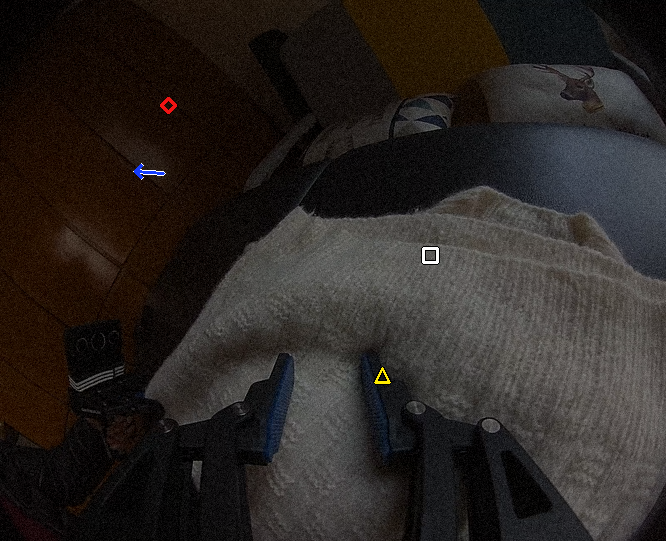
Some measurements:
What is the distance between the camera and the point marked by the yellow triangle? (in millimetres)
Approximately 94 mm

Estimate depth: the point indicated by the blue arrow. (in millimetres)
Approximately 825 mm

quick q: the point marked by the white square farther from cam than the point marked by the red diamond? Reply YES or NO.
NO

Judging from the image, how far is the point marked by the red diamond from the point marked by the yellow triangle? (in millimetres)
Approximately 1462 mm

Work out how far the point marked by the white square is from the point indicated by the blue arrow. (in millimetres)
Approximately 1273 mm

